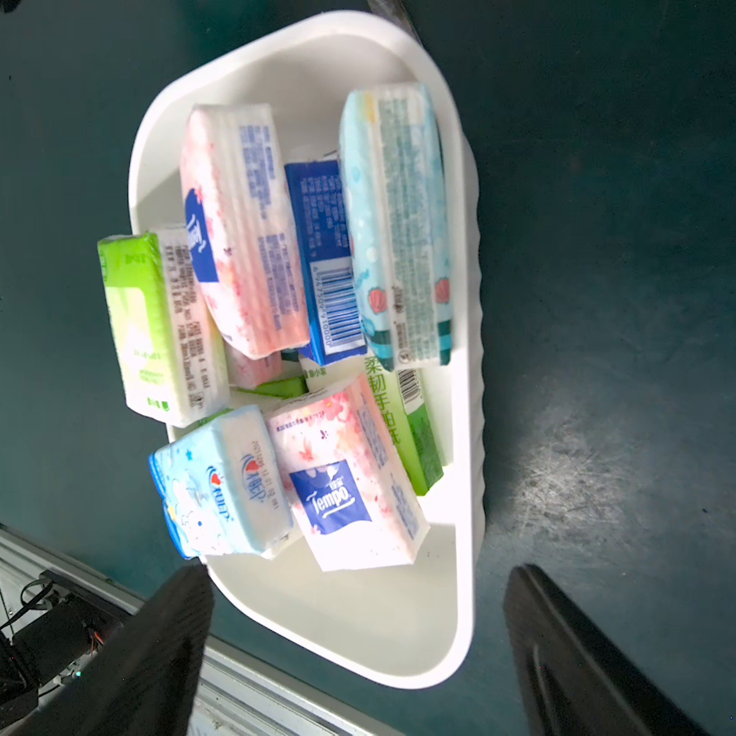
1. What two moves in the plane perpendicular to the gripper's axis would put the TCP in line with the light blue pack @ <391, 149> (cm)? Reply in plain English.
To center the light blue pack @ <391, 149> on the tool axis, the gripper moves 0.8 cm right and 8.6 cm up.
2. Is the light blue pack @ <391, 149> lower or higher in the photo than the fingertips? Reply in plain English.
The light blue pack @ <391, 149> is higher in the photo.
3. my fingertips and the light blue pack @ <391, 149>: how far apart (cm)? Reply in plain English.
Measured at the fingertips, my distance to the light blue pack @ <391, 149> is 10.9 cm.
